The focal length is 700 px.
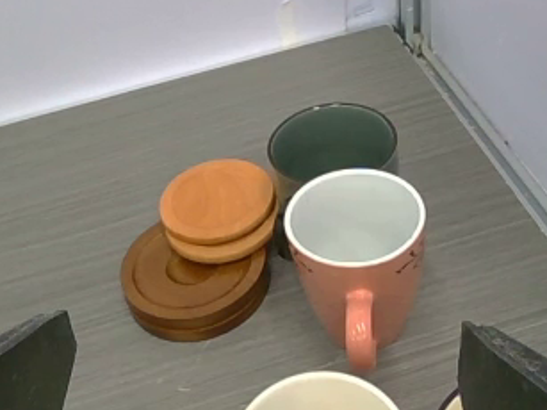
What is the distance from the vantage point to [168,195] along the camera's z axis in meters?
0.542

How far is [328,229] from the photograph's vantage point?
440mm

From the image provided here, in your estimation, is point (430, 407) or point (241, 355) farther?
point (241, 355)

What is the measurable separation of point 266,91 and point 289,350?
316mm

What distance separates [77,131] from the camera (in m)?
0.700

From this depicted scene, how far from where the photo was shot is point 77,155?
0.669 m

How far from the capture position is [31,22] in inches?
27.65

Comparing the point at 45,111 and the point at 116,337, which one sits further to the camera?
the point at 45,111

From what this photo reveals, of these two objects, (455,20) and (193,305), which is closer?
(193,305)

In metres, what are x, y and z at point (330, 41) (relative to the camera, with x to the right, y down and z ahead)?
(0.060, -0.171, 0.751)

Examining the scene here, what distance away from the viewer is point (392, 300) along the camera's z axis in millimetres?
411

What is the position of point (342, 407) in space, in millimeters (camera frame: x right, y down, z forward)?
(34, 100, 339)

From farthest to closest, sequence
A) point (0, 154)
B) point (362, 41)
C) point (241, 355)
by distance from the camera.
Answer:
point (362, 41), point (0, 154), point (241, 355)

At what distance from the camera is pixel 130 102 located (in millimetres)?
725

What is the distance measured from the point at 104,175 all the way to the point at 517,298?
0.374 meters

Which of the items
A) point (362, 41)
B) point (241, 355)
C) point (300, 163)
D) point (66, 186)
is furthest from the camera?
point (362, 41)

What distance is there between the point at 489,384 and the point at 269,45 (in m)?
0.686

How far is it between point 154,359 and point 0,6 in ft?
1.331

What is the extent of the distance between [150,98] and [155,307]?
304 mm

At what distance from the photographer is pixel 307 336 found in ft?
1.561

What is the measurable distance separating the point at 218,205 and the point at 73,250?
0.450 ft

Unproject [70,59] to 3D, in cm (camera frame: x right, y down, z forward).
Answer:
(-21.1, -15.0, 73.4)

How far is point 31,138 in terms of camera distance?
704 millimetres
